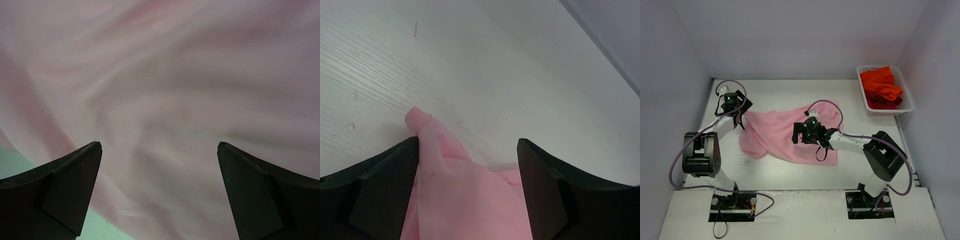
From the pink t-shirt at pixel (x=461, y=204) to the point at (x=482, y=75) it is sixteen centimetres.
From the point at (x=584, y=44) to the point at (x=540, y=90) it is thirteen centimetres.
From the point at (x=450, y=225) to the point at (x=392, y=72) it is eighteen centimetres.
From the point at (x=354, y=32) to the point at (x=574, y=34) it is thirty-two centimetres.
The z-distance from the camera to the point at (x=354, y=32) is twenty centimetres.
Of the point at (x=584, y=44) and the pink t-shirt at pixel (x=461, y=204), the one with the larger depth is the point at (x=584, y=44).
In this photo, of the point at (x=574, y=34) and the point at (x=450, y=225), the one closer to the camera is the point at (x=450, y=225).
